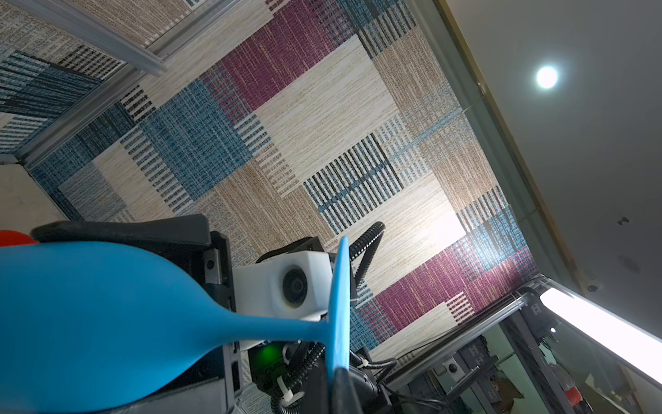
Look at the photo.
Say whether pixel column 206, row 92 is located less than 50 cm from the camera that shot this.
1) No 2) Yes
1
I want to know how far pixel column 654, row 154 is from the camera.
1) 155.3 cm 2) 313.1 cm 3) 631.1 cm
1
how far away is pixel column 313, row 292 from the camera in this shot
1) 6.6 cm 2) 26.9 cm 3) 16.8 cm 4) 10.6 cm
3
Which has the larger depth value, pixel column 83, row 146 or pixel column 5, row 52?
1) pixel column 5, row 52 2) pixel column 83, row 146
2
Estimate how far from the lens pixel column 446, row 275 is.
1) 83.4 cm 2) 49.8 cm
1
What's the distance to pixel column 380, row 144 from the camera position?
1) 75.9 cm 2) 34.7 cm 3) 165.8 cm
1
